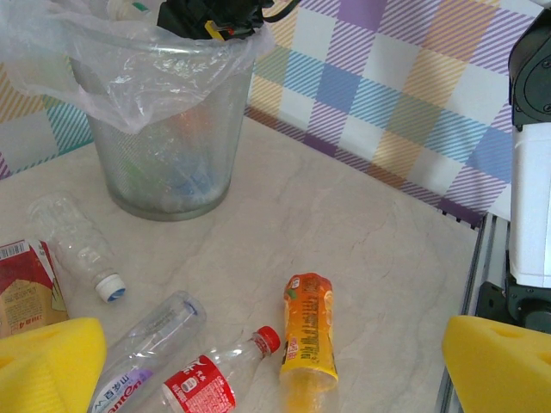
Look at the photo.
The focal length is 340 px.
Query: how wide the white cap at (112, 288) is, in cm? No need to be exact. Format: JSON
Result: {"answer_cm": 3}
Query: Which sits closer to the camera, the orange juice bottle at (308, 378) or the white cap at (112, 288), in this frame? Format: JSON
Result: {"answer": "orange juice bottle"}
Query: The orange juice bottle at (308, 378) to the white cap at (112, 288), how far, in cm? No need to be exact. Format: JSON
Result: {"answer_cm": 25}
